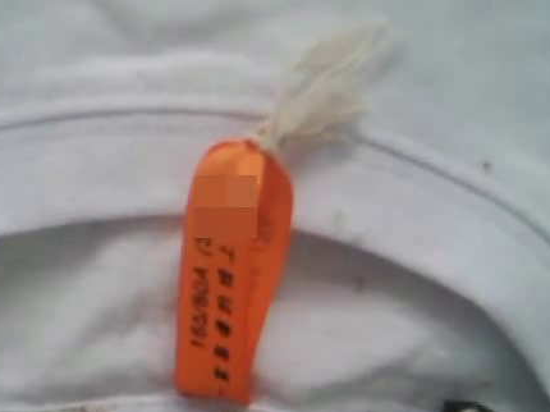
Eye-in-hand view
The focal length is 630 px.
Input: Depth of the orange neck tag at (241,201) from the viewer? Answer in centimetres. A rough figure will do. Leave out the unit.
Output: 10
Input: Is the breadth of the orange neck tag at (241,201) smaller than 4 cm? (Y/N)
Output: Y.
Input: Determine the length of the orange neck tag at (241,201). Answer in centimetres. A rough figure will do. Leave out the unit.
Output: 5
